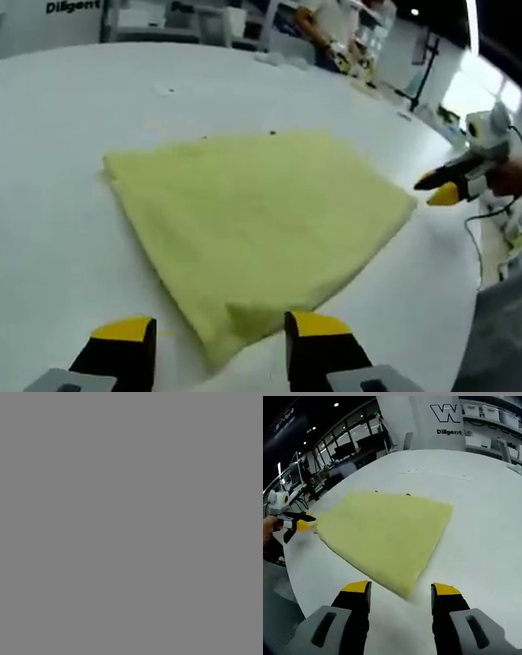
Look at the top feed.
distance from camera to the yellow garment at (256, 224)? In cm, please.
21.8 centimetres
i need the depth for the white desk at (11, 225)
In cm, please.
12.8 centimetres
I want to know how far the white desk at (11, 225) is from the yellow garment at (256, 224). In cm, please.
21.4 centimetres
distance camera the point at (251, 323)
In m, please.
0.140 metres
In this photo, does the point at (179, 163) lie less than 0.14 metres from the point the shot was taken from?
no
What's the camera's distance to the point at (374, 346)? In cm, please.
16.5 centimetres
